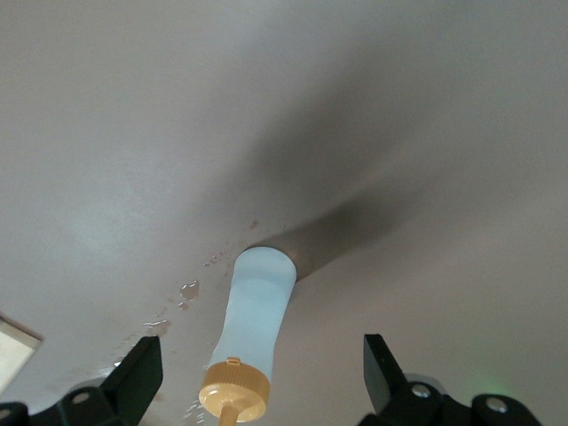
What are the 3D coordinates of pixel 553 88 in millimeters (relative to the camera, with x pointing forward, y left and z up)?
(265, -208, 98)

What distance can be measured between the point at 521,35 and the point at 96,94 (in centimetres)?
35.1

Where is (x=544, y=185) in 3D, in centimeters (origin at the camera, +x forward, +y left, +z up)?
(30.7, -23.3, 2.6)

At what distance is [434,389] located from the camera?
0.340 ft

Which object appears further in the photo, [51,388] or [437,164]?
[51,388]

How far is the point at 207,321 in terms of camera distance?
45.7 centimetres

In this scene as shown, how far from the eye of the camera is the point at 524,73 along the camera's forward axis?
26.2cm

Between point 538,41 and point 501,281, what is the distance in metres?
0.236

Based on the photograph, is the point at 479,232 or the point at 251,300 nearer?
the point at 251,300

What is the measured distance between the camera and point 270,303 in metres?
0.310

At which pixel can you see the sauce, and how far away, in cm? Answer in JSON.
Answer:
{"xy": [249, 343], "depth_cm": 26.4}

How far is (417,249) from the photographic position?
35.8 cm

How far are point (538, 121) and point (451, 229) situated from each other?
0.118 m

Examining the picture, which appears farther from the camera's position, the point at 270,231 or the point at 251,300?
the point at 270,231

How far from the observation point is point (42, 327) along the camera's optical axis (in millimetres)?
509

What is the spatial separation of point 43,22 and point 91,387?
30.9 cm

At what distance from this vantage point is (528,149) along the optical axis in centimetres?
29.1

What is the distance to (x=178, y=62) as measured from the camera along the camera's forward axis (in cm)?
28.7
